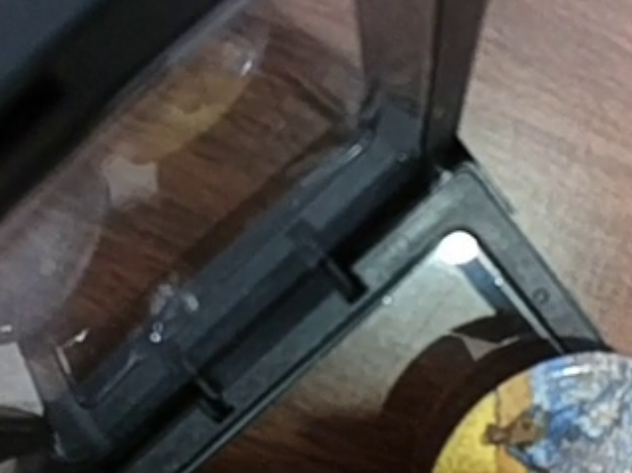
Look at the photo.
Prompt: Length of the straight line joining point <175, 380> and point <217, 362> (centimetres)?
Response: approx. 0.6 centimetres

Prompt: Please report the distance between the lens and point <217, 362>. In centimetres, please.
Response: approx. 8.5 centimetres

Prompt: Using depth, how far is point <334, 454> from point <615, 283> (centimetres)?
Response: approx. 5.3 centimetres

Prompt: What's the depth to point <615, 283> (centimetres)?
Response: approx. 10.1 centimetres

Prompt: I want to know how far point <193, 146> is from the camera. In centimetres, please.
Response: approx. 9.0 centimetres

